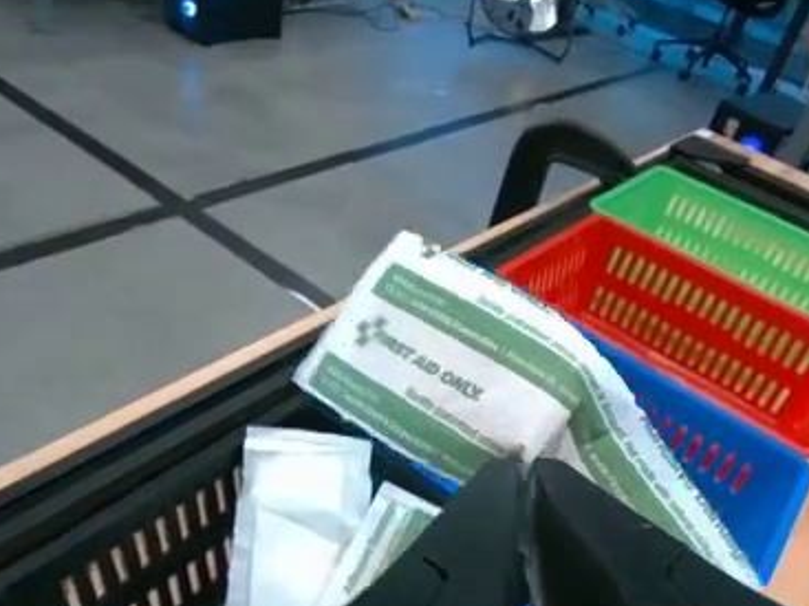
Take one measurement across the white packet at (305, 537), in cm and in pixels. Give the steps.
Physical span ≈ 3.3 cm
Edge pixels: (233, 528), (347, 543)
Apparent span = sqrt((347 - 233)^2 + (543 - 528)^2) = 115 px
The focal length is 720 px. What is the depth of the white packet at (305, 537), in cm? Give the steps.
Distance = focal length * physical span / apparent span = 720 * 3.3 / 115 = 20.7 cm
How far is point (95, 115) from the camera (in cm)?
236.4
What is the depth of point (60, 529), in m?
0.22
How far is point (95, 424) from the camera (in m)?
0.26
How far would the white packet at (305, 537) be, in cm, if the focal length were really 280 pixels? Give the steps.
Distance = focal length * physical span / apparent span = 280 * 3.3 / 115 = 8.0 cm
